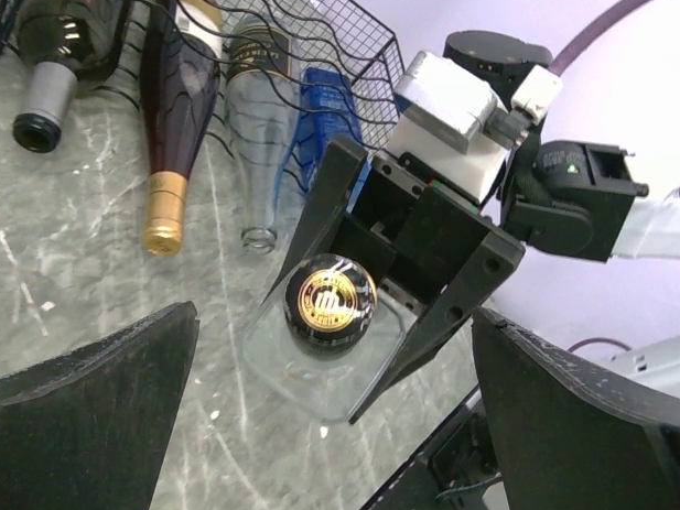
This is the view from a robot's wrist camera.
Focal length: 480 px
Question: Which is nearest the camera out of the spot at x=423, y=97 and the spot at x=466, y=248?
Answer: spot at x=423, y=97

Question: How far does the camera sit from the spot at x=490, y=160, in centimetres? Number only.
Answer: 24.0

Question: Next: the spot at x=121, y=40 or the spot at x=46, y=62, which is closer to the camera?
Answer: spot at x=46, y=62

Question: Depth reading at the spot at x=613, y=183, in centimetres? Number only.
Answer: 29.1

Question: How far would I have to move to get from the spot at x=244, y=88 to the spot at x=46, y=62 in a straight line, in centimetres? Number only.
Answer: 18.0

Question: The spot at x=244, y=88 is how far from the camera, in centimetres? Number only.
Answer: 49.1

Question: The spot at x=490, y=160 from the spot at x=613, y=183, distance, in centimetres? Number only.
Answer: 10.6

